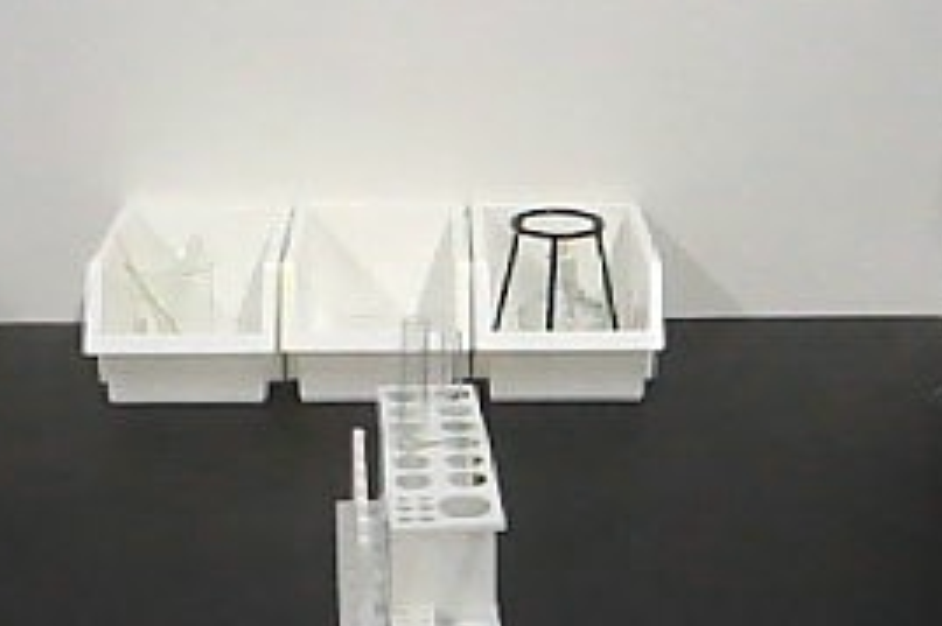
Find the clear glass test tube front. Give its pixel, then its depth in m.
(414, 386), 1.172 m
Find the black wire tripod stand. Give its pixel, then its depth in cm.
(520, 229), 154.8 cm
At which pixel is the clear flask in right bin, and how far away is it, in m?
(579, 299), 1.527 m
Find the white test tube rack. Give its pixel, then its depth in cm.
(414, 575), 106.9 cm
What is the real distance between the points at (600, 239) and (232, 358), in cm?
37.2
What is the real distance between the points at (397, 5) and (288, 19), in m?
0.10
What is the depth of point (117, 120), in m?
1.54
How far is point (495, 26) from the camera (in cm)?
150.3
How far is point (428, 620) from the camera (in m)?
1.07
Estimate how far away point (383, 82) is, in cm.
151.8
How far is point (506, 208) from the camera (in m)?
1.56
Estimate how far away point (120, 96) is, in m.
1.52
